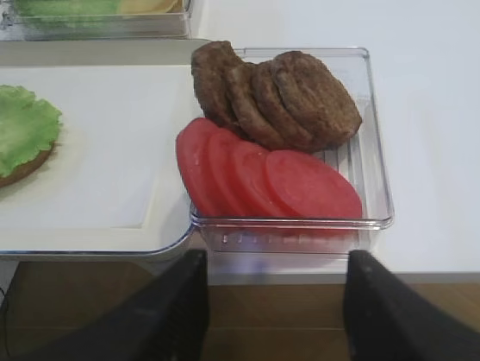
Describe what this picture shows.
A clear container of brown patties and red tomato-like slices sits on a white surface, with a green lettuce-like leaf on a brown round piece to the left and the dark tips of a gripper at the bottom.

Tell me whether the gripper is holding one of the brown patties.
No, the gripper isn't holding a patty.

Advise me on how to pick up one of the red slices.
Grip a single slice lightly by its edges and lift it slowly so it doesn't drag the others along.

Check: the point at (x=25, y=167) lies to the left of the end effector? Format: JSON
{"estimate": true}

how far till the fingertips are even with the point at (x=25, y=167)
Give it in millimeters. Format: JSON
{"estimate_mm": 220}

